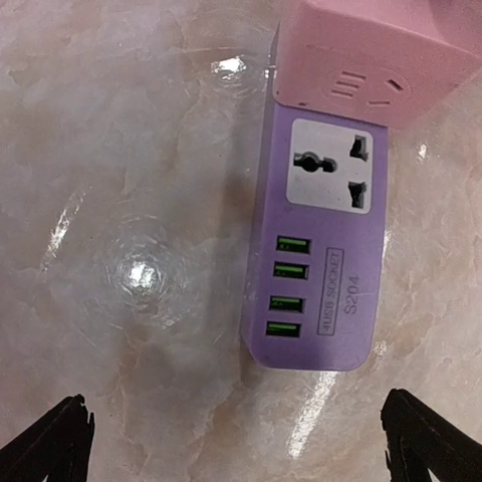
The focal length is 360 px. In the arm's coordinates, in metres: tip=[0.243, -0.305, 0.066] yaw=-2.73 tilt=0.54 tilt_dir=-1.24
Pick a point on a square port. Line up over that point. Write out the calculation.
Square port: pixel (291, 330)
Where the gripper would land: (228, 364)
Offset right in the image ≈ 0.023 m
Offset up in the image ≈ 0.020 m
Image right, in the arm's axes = (cos(yaw), sin(yaw)) = (cos(-2.73), sin(-2.73)) = (-0.916, -0.400)
Image up, in the arm's axes = (-sin(yaw), cos(yaw)) = (0.400, -0.916)
Move = offset right × image right + offset up × image up = 0.023 × (-0.916, -0.400) + 0.020 × (0.400, -0.916) = (-0.013, -0.028) m
New position = tip + move = (0.243, -0.305) + (-0.013, -0.028) = (0.230, -0.333) m
Length of the move = √((-0.013)² + (-0.028)²) = 0.031 m
Lined up to begin with (within 0.02 m)? 0.031 ≥ 0.02, so no
